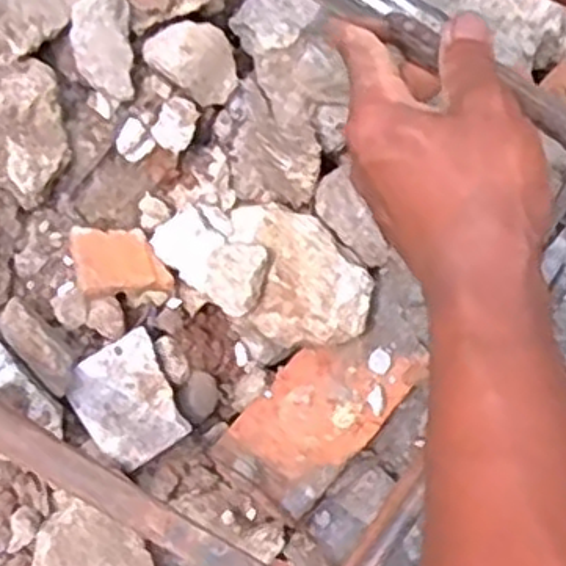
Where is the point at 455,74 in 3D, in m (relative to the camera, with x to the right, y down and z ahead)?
(0.073, -0.088, 0.382)

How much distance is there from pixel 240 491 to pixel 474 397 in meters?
0.344

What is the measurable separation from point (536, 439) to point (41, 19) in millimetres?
414

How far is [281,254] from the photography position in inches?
22.99

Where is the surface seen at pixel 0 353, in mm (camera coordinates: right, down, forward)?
(-164, 42, 529)

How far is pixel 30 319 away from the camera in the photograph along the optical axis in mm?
538

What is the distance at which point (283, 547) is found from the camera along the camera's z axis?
1.859 feet

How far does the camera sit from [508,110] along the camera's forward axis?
1.161 ft

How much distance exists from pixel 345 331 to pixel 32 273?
0.202m

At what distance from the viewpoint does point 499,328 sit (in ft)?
0.987

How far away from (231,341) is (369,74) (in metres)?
0.275

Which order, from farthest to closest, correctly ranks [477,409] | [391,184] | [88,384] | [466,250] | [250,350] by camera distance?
[250,350] → [88,384] → [391,184] → [466,250] → [477,409]

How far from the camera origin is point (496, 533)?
0.826ft

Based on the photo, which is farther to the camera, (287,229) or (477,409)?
(287,229)

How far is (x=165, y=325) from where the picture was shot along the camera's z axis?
0.594m

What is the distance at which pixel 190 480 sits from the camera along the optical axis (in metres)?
0.591

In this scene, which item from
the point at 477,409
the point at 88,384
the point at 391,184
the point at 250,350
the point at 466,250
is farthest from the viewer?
the point at 250,350

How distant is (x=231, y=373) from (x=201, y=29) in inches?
8.80

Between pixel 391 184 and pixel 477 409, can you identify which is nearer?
pixel 477 409

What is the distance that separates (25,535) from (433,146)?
0.359 m

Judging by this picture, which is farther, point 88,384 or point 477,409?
point 88,384

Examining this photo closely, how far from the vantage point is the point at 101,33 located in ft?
1.830

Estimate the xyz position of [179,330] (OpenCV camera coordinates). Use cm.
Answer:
(-6.8, 3.2, 59.8)
